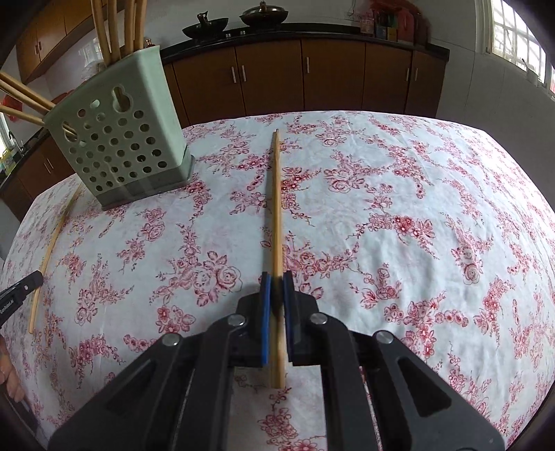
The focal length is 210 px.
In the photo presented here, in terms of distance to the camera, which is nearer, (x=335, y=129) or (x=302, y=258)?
(x=302, y=258)

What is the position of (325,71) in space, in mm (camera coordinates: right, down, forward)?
(296, -935, 1015)

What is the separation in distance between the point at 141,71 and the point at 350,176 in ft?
0.665

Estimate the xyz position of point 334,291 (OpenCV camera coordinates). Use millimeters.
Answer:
(36, 39, 123)

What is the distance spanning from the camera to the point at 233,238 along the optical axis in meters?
0.154

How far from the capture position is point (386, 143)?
22.7cm

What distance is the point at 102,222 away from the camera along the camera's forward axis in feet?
0.594

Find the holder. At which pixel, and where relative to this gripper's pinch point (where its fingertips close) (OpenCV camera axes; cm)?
(121, 139), offset (-13.9, -11.5, 1.3)

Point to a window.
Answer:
[517,38]

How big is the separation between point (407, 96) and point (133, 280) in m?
1.755

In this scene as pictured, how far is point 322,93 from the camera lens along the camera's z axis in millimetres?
1132

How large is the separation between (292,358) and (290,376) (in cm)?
4.3

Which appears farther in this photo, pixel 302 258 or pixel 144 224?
pixel 144 224

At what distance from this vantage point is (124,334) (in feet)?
0.354

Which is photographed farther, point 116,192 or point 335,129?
point 335,129

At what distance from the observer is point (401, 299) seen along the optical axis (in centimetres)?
11.3

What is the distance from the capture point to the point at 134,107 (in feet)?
0.407

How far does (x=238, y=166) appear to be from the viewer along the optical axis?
0.211 m

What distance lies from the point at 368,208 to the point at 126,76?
222 mm

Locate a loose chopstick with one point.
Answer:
[52, 243]
